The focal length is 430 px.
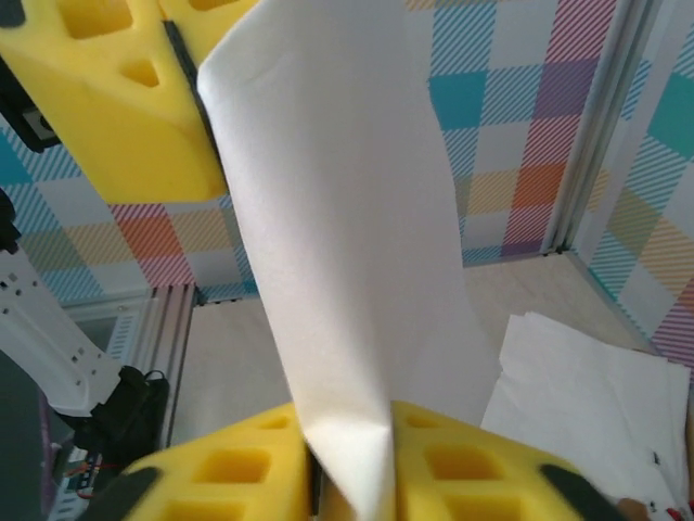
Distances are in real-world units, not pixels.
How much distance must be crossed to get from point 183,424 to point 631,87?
82.3 cm

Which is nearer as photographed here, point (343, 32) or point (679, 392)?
point (343, 32)

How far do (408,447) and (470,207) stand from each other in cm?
76.6

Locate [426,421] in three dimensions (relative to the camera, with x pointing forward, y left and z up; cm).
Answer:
(7.9, -1.6, -3.0)

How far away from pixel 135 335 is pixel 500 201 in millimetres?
694

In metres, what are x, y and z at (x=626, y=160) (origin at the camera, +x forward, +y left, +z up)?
(0.665, -0.448, 0.160)

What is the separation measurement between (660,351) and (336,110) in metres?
0.773

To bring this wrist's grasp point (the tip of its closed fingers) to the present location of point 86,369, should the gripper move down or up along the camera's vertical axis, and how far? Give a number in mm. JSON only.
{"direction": "down", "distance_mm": 78}

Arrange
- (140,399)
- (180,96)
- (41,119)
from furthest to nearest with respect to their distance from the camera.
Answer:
1. (140,399)
2. (41,119)
3. (180,96)

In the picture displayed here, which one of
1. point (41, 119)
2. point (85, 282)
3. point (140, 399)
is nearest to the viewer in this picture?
point (41, 119)

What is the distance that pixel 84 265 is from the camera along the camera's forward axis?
2.446ft

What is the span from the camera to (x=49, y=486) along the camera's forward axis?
0.543 metres

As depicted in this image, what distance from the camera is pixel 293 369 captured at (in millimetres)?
71

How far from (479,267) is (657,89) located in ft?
1.224

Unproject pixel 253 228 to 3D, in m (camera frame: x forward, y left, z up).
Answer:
(0.065, 0.014, 0.005)

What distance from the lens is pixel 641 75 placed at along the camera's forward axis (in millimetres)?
614

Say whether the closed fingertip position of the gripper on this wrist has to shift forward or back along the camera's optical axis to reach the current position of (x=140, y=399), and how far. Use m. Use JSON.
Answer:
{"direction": "forward", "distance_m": 0.423}

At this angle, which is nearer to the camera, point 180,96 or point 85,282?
point 180,96

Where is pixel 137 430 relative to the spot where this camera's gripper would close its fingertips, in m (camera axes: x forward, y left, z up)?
(0.444, 0.261, -0.178)

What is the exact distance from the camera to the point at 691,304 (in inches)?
22.99

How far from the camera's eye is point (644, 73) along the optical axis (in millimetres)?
609

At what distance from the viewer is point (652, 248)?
0.637 m

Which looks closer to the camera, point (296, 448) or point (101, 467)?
point (296, 448)

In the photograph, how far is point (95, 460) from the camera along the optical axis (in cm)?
54.4

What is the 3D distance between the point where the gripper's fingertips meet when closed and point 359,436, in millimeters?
26

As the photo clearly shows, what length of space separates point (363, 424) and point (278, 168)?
0.138 feet

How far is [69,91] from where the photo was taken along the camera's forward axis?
0.204 ft
